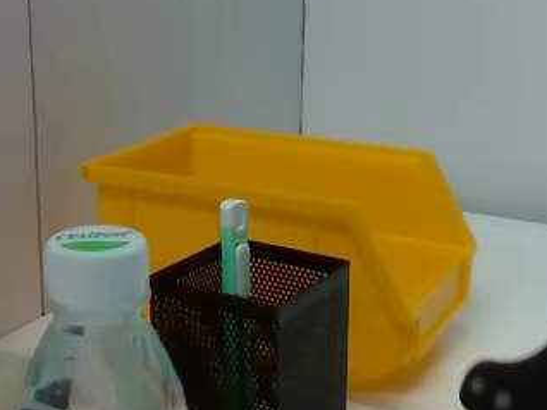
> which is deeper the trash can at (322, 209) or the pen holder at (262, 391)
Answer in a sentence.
Between the trash can at (322, 209) and the pen holder at (262, 391), the object deeper in the scene is the trash can.
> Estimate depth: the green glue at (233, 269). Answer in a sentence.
In camera coordinates, the green glue at (233, 269) has a depth of 52.5 centimeters.
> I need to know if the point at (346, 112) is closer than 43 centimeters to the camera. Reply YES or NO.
NO
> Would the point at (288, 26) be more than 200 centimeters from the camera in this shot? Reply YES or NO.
NO
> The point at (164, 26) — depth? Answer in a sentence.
From the viewpoint of this photo, the point at (164, 26) is 80.9 centimeters away.
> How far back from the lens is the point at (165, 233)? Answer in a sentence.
The point at (165, 233) has a depth from the camera of 63.8 centimeters.
